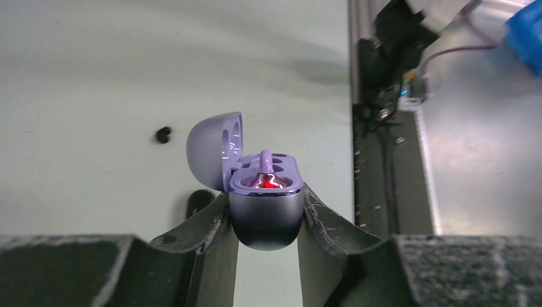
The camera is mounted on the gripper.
A string stretched from point (482,80) to point (29,234) would measure 80.7 centimetres.
Relative to the camera, point (257,42) sits at a depth of 52.3 centimetres.
Going straight from point (268,27) to point (257,42) covers 5.1 centimetres.
Between point (268,27) and point (429,154), the object deeper in the scene is point (268,27).
Point (380,203) is at a depth of 40.8 centimetres.
The z-distance from the camera to point (482,80) is 56.9 centimetres.
